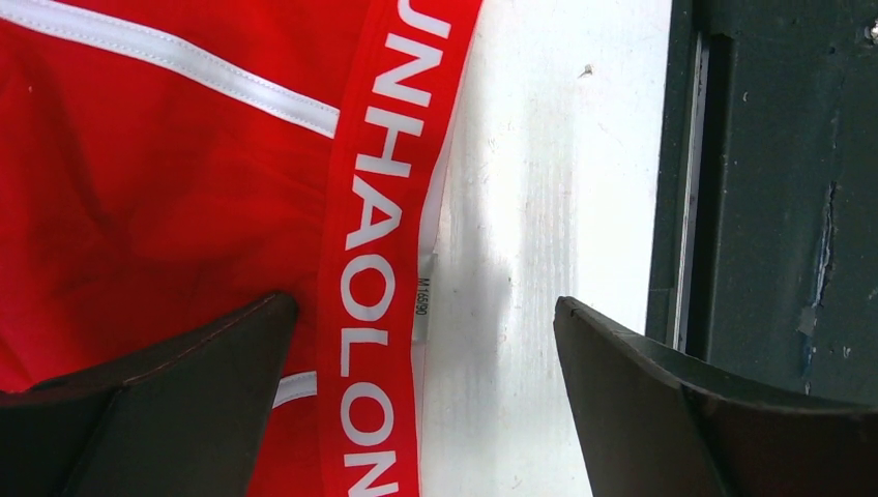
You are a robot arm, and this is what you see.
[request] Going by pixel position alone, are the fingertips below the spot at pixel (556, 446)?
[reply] No.
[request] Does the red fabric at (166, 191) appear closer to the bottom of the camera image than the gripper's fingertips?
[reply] No.
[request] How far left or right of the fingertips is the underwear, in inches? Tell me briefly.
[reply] Close to 2.3 inches to the left.
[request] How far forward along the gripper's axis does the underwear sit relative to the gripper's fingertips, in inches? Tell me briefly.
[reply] The underwear: 1.3 inches.
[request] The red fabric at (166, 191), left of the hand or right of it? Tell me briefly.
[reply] It's left for the red fabric at (166, 191).
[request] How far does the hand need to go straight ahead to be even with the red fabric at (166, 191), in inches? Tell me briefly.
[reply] I'd say 0.6 inches.
